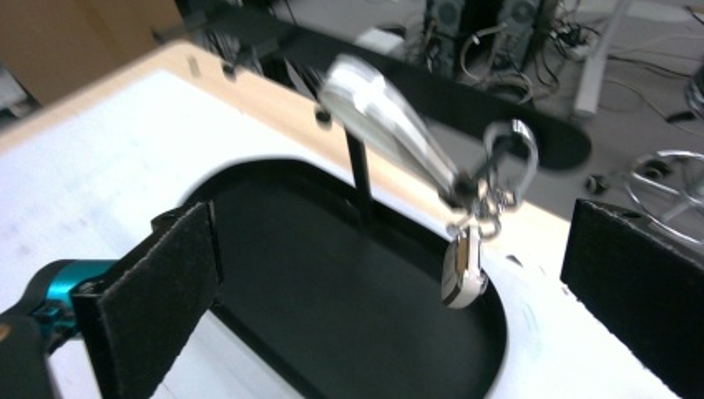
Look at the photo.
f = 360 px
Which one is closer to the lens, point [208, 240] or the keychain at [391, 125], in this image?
The closer one is point [208, 240].
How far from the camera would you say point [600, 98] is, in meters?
The camera is 1.380 m from point [600, 98].
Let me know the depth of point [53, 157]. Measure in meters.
It's roughly 0.436 m from the lens.
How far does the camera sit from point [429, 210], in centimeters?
36.2 cm from the camera.
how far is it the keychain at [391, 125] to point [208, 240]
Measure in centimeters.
Best guess: 9.1 cm.
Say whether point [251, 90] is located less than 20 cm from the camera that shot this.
No.
